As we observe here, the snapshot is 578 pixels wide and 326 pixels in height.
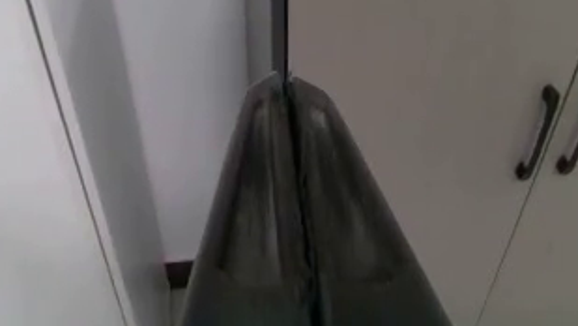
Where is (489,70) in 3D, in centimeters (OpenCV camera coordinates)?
(19.2, -9.1, 59.2)

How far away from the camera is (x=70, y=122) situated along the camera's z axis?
56.0 cm

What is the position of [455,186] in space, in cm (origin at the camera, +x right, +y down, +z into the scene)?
(19.0, 2.6, 71.3)

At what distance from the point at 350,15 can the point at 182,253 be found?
2.708 feet

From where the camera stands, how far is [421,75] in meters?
0.579

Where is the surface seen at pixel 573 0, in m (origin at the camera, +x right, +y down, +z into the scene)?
(0.256, -0.147, 0.552)

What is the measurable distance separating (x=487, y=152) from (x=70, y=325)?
569 mm

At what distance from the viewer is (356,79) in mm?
562

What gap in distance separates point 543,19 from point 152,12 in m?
0.521

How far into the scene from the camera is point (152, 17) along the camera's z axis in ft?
2.779

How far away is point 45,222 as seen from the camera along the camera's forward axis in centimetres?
64.9

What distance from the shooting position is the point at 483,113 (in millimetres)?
633

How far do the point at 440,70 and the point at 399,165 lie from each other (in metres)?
0.128

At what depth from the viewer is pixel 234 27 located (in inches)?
34.70

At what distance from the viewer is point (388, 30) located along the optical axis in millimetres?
531

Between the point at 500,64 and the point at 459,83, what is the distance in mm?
42

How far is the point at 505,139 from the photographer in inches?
26.44
